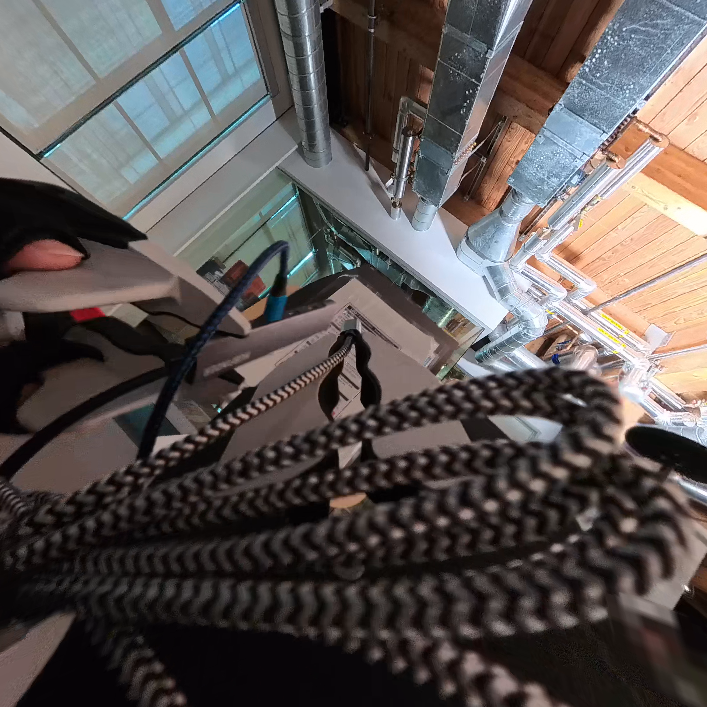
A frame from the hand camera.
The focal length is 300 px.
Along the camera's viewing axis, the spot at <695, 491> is 2.92 m out.
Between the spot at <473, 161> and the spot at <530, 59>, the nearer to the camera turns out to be the spot at <530, 59>.
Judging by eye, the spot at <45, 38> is 1.81 m from the camera.
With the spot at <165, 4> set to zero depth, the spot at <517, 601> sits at -2.07 m.
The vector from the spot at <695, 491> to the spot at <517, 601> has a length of 4.60 m.
